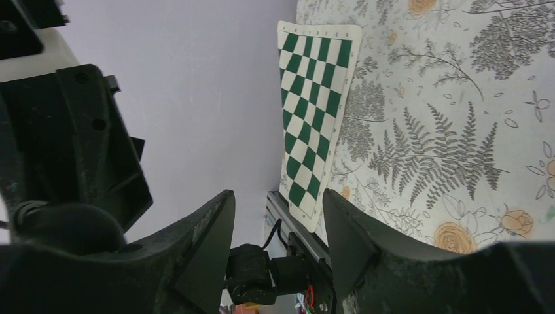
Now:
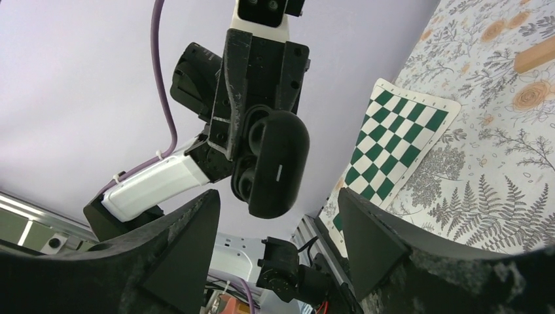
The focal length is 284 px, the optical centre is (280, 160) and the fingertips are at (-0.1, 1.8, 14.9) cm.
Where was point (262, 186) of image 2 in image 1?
out of view
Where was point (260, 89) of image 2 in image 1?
[63, 144]
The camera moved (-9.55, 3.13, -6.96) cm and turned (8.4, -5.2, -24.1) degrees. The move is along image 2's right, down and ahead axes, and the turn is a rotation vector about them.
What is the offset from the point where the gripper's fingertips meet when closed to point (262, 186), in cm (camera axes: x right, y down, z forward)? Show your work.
Match in image 1: out of view, so can't triangulate
Estimated depth ~ 16.2 cm
Right of the camera = (x - centre x) * depth / focal length = (262 - 280) * 16.2 / 284 = -1.0 cm
Down from the camera = (y - centre y) * depth / focal length = (186 - 160) * 16.2 / 284 = 1.5 cm
Offset = (right, down, depth) - fingertips = (-1.0, 1.5, 16.2) - (-0.1, 1.8, 14.9) = (-0.9, -0.3, 1.3) cm
Is that point where the fingertips would close? maybe
